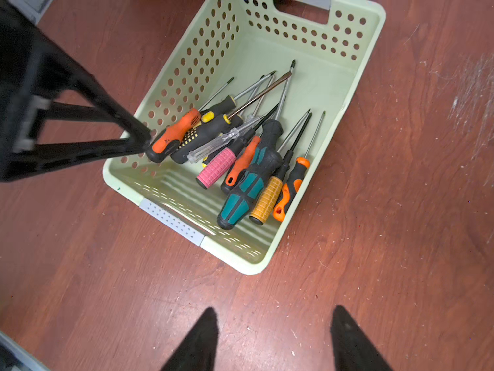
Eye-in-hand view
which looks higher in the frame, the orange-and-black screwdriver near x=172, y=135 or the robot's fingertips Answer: The orange-and-black screwdriver near x=172, y=135
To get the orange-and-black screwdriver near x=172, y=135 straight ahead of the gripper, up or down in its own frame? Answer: Up
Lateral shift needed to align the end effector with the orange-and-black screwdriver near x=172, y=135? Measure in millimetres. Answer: Left 138 millimetres
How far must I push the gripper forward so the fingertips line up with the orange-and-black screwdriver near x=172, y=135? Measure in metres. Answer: About 0.222 metres
